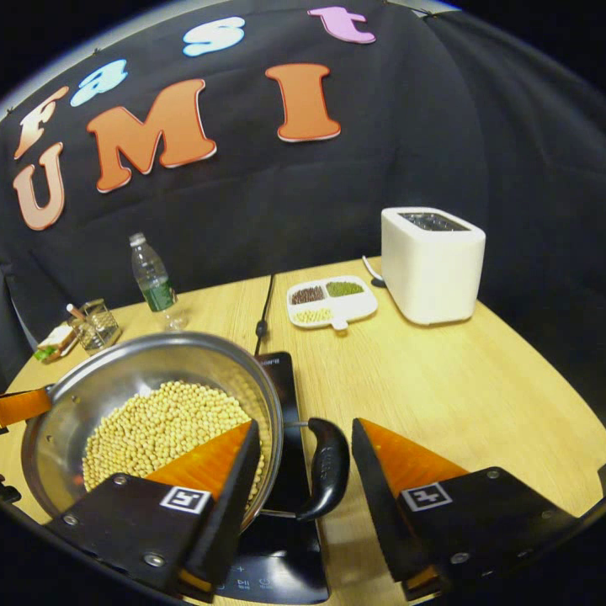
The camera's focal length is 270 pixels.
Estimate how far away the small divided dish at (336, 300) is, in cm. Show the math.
True span ≈ 15.2 cm
Edges: (287, 312), (374, 296)
Span in the image = √((374 - 287)² + (312 - 296)²) = 88 px
Depth = focal length × true span / span in the image = 270 × 15.2 / 88 = 46.6 cm
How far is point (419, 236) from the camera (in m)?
0.294
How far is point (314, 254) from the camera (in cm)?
69.6
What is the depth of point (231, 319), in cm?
50.1
